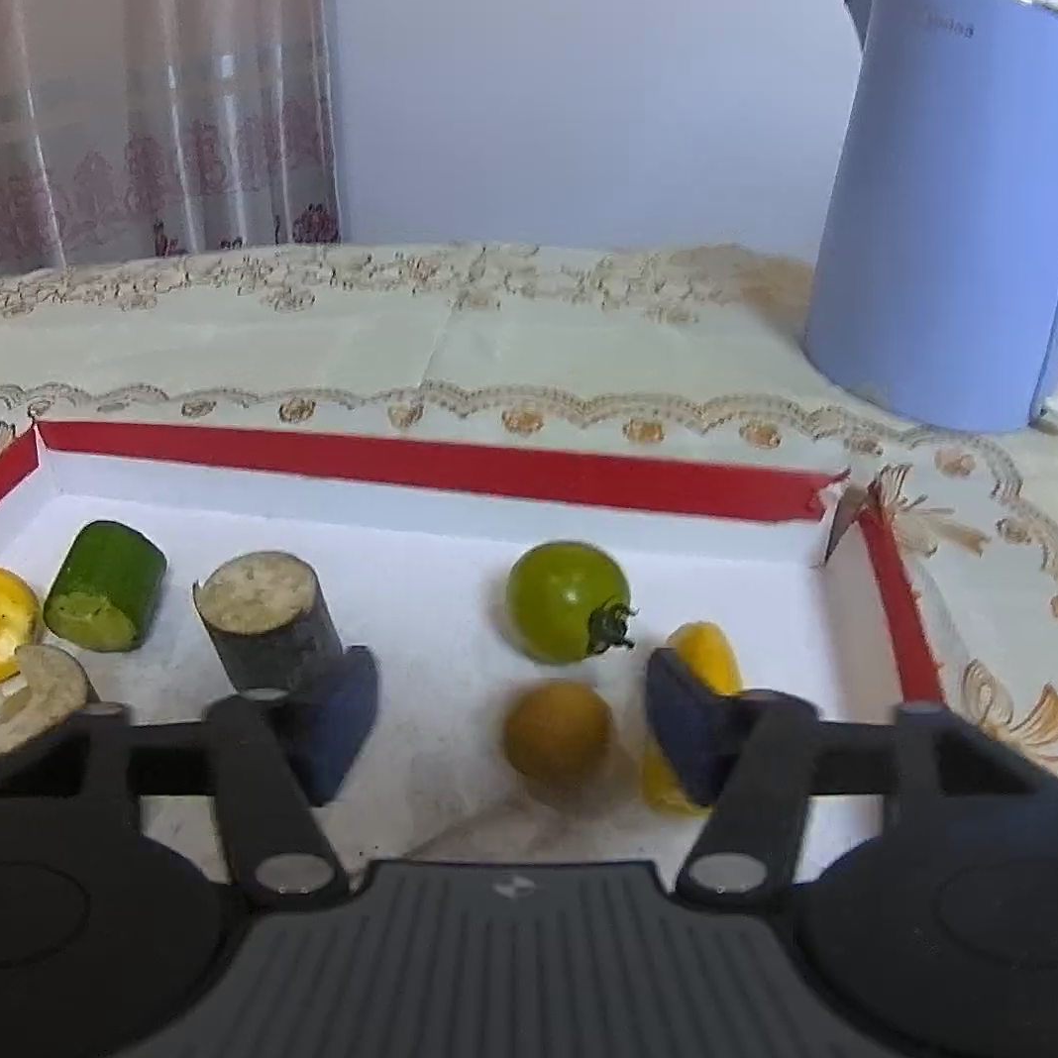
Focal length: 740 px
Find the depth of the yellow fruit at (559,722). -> roughly 16.1 centimetres
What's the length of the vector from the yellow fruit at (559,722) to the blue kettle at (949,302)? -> roughly 28.4 centimetres
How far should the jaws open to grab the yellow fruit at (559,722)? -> roughly 2.5 centimetres
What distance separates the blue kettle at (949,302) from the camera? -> roughly 30.4 centimetres
